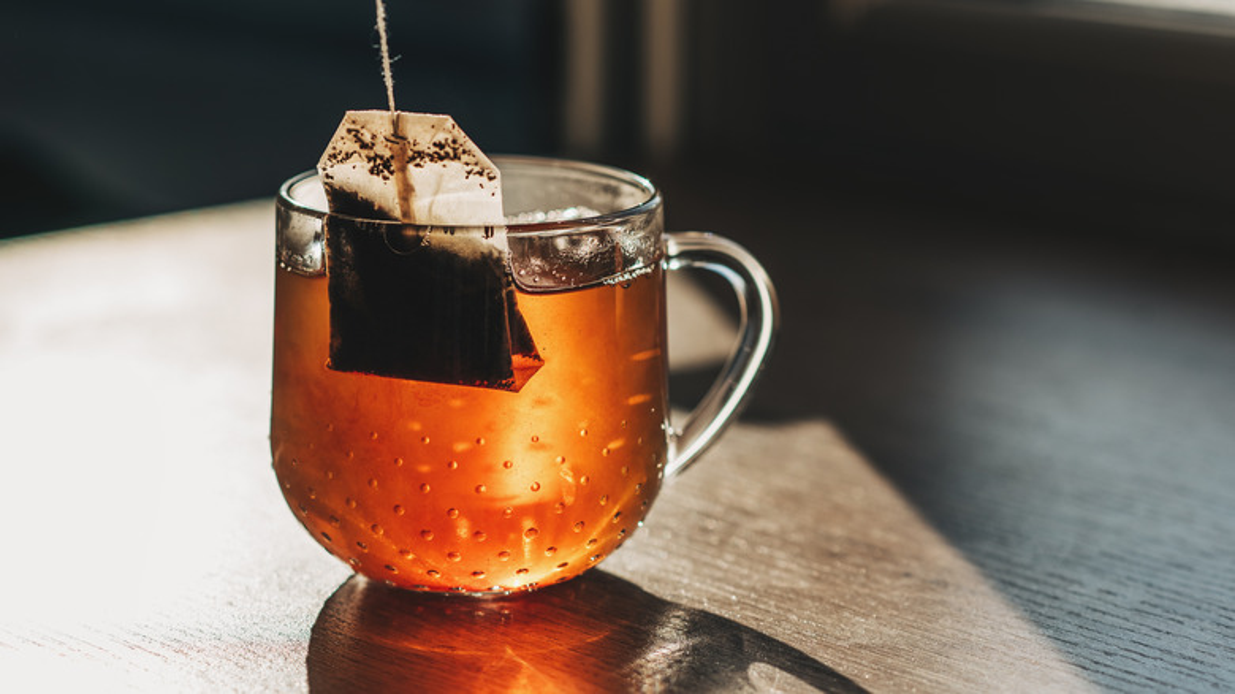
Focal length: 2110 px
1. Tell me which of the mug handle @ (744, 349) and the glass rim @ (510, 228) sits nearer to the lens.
Pretty sure it's the glass rim.
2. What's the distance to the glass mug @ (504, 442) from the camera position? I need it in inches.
It's roughly 17.1 inches from the lens.
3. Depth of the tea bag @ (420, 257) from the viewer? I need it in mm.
That's 426 millimetres.
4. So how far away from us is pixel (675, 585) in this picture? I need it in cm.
Its depth is about 48.4 centimetres.
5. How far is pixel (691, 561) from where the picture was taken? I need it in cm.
That's 49.9 centimetres.
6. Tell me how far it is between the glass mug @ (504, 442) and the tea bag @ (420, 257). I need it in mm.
That's roughly 42 millimetres.
